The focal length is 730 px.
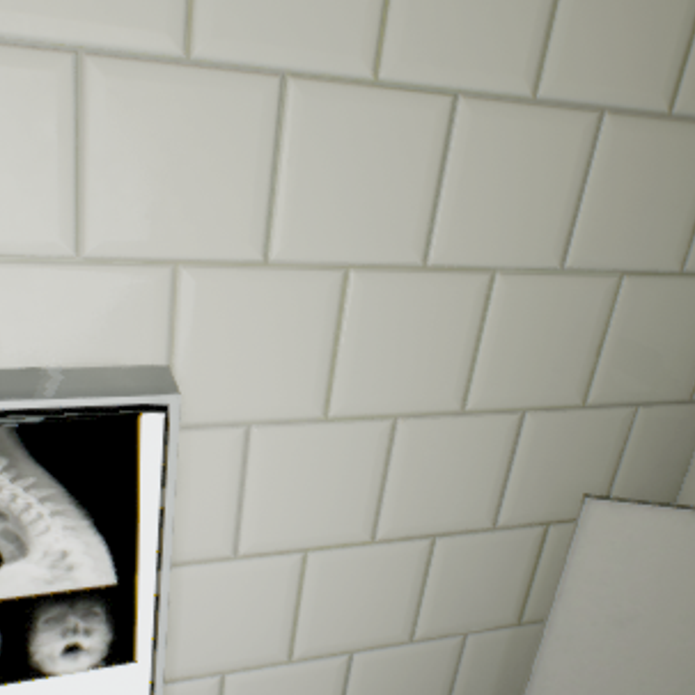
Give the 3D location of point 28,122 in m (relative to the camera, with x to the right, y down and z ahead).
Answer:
(-0.37, -0.26, 0.84)

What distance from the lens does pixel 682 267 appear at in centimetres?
132

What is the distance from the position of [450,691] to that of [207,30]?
1335 millimetres

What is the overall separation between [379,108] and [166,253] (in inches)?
13.6

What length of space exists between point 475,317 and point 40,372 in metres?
0.66

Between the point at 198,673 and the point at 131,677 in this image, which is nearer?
the point at 131,677

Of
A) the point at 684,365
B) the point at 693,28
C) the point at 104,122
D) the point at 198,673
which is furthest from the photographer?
the point at 684,365

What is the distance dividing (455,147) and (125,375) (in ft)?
1.84

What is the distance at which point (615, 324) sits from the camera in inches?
51.7

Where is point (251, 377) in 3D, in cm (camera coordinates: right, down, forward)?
(-15, 5, 108)

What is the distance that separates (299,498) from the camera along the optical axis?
47.0 inches

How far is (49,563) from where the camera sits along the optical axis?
0.95 metres

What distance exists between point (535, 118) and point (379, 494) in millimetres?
641

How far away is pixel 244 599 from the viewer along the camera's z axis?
4.04 feet

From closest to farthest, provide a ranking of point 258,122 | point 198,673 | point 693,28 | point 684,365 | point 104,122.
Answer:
point 104,122, point 258,122, point 693,28, point 198,673, point 684,365

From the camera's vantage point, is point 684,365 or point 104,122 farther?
point 684,365

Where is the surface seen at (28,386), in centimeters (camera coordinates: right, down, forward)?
(-40, 5, 89)

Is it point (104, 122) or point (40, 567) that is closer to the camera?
point (104, 122)

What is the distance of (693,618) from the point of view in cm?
117

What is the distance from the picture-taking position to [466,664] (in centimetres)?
152

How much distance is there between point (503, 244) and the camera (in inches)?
45.6

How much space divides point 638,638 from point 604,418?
387 mm

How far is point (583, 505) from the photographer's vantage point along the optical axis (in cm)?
108
